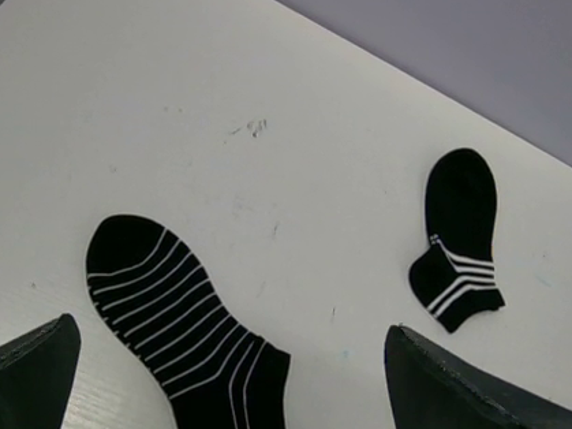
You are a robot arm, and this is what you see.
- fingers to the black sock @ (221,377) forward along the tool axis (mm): 107
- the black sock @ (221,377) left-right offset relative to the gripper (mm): left 17
